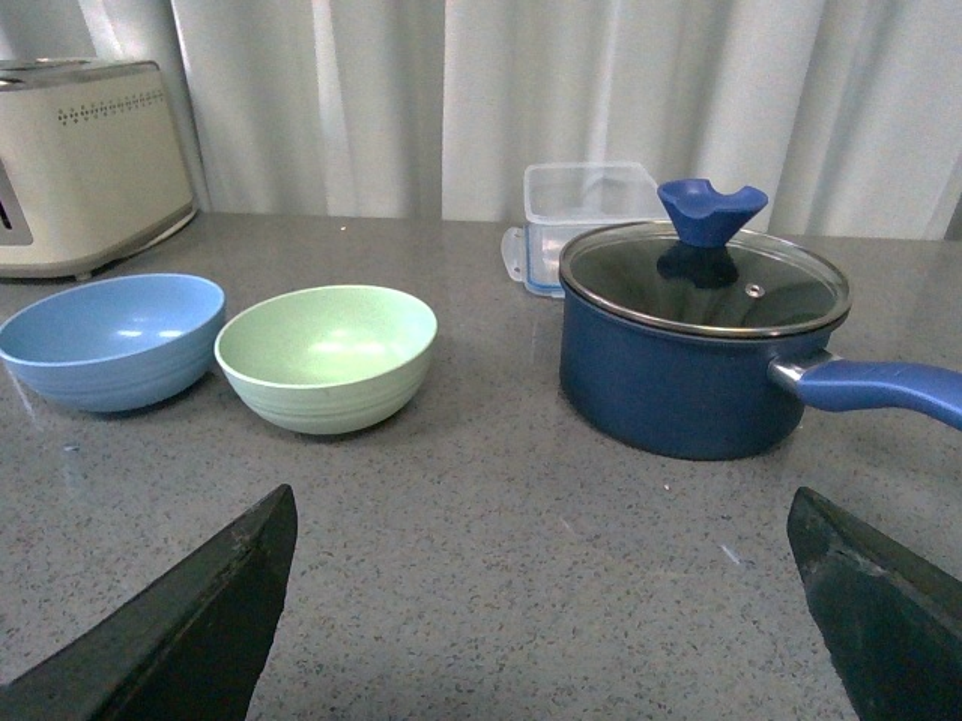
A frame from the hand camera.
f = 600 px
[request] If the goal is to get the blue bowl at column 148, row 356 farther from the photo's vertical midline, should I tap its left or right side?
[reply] right
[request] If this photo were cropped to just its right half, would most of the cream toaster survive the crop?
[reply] no
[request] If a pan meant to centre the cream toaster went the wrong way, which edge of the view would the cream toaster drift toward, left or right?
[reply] left
